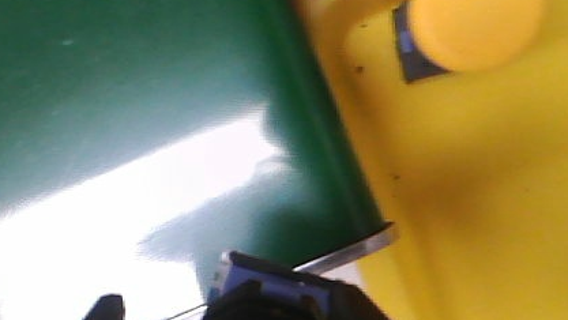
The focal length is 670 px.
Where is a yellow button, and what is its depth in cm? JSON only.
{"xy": [476, 11], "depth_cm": 19.1}
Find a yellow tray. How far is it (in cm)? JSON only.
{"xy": [515, 174], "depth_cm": 26.1}
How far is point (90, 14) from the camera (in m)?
0.209
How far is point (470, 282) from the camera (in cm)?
26.4
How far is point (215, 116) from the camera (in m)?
0.204
